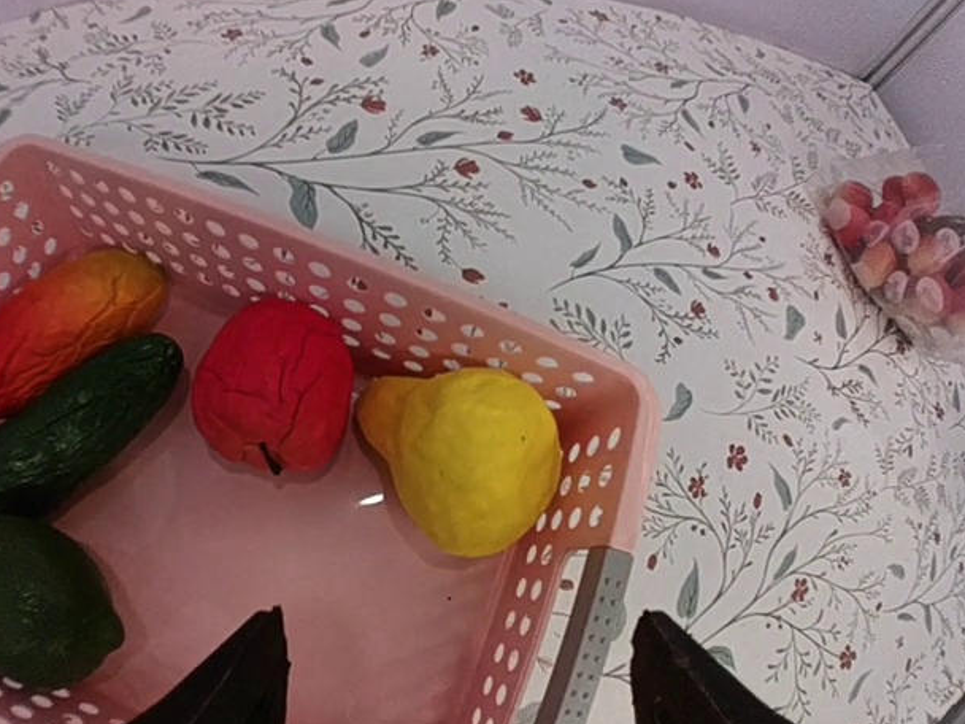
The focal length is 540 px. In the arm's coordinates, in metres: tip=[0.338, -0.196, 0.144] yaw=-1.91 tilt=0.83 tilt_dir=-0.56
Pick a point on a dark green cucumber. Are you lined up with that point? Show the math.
Dark green cucumber: pixel (59, 431)
Going straight down, the gripper lands at: (388, 596)
Offset right in the image ≈ -0.140 m
Offset up in the image ≈ 0.054 m
Image right, in the arm's axes = (cos(yaw), sin(yaw)) = (cos(-1.91), sin(-1.91)) = (-0.333, -0.943)
Image up, in the arm's axes = (-sin(yaw), cos(yaw)) = (0.943, -0.333)
Move = offset right · image right + offset up · image up = -0.140 · (-0.333, -0.943) + 0.054 · (0.943, -0.333) = (0.098, 0.114) m
New position = tip + move = (0.338, -0.196) + (0.098, 0.114) = (0.436, -0.082) m
Length of the move = √(0.098² + 0.114²) = 0.150 m
Lined up (within 0.02 m)? 0.150 ≥ 0.02, so no
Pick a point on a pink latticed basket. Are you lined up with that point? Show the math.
Pink latticed basket: pixel (591, 472)
Going straight down, the gripper lands at: (388, 596)
Offset right in the image ≈ 0.069 m
Offset up in the image ≈ 0.048 m
Image right, in the arm's axes = (cos(yaw), sin(yaw)) = (cos(-1.91), sin(-1.91)) = (-0.333, -0.943)
Image up, in the arm's axes = (-sin(yaw), cos(yaw)) = (0.943, -0.333)
Move = offset right · image right + offset up · image up = 0.069 · (-0.333, -0.943) + 0.048 · (0.943, -0.333) = (0.022, -0.081) m
New position = tip + move = (0.338, -0.196) + (0.022, -0.081) = (0.360, -0.277) m
Length of the move = √(0.022² + (-0.081)²) = 0.084 m
Lined up (within 0.02 m)? 0.084 ≥ 0.02, so no
